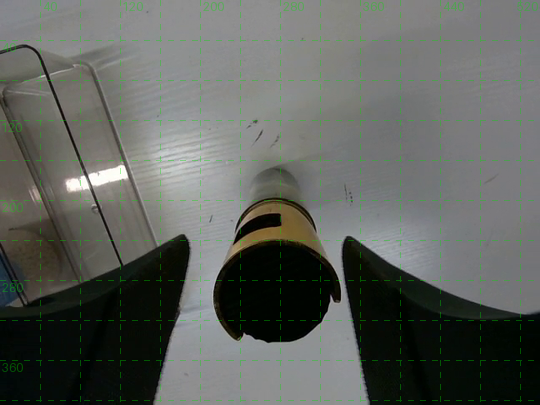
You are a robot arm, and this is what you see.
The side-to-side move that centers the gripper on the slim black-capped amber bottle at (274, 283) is 5 millimeters to the right.
